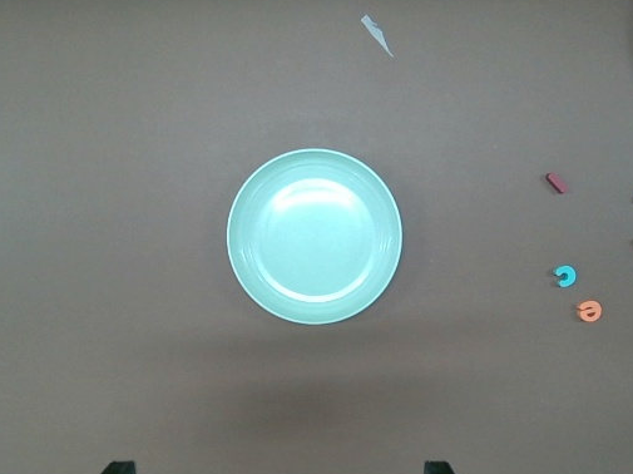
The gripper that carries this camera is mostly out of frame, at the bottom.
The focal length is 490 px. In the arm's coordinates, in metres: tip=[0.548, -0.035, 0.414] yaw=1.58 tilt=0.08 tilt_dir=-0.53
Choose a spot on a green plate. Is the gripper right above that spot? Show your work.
Green plate: at (315, 232)
Spot straight below the gripper: (318, 285)
Error right in the picture: about -0.002 m
Error up in the picture: about 0.062 m
Picture right, in the arm's axes = (cos(yaw), sin(yaw)) = (cos(1.58), sin(1.58)) = (-0.009, 1.000)
Picture up, in the arm's axes = (-sin(yaw), cos(yaw)) = (-1.000, -0.009)
Move = error right * picture right + error up * picture up = -0.002 * (-0.009, 1.000) + 0.062 * (-1.000, -0.009) = (-0.062, -0.003) m
Goal = tip + move = (0.548, -0.035) + (-0.062, -0.003) = (0.486, -0.038) m
Distance to move = sqrt((-0.062)^2 + (-0.003)^2) = 0.062 m
Lined up (within 0.02 m)? 0.062 >= 0.02, so no
